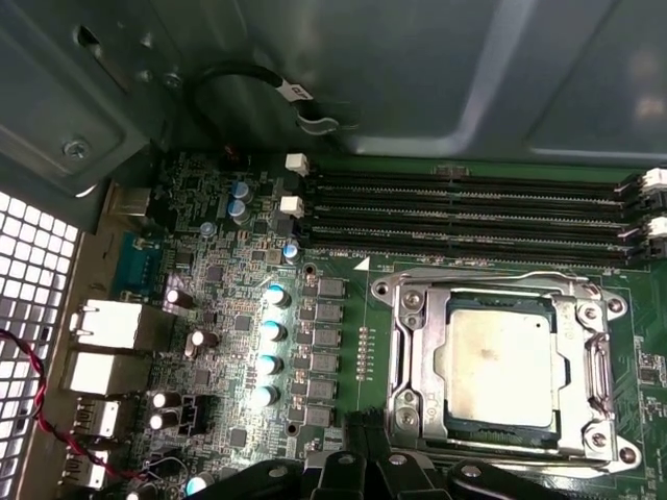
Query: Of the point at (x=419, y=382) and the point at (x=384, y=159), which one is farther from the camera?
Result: the point at (x=384, y=159)
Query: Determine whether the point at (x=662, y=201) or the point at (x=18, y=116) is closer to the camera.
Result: the point at (x=18, y=116)
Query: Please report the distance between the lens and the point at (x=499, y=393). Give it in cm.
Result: about 15.5 cm
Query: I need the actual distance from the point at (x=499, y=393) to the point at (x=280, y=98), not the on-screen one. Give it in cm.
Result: about 14.2 cm
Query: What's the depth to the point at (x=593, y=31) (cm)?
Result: about 11.8 cm
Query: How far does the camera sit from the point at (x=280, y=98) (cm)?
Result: about 16.3 cm
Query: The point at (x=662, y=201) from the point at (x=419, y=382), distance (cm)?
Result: about 11.8 cm
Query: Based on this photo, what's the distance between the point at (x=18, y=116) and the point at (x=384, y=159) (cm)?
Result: about 13.7 cm
